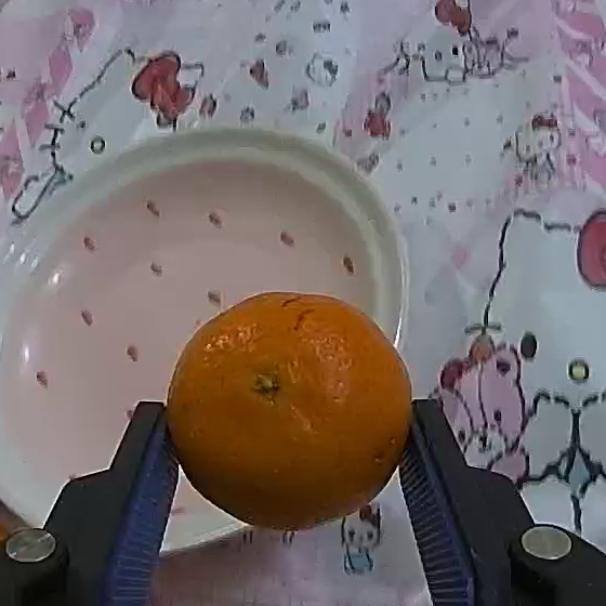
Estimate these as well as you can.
Ignore everything else; how wide is the mandarin near [289, 407]? A rough figure will do.
About 4cm, judging by the image.

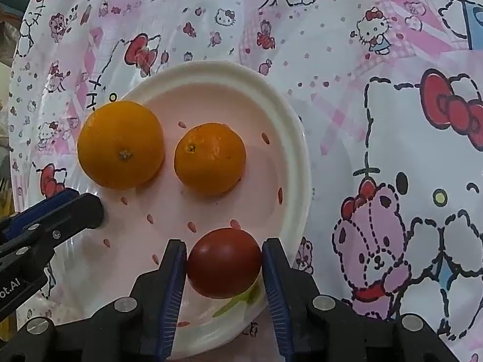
Ignore everything else; how wide is the small orange near [210, 157]? A rough figure will do.
About 4cm, judging by the image.

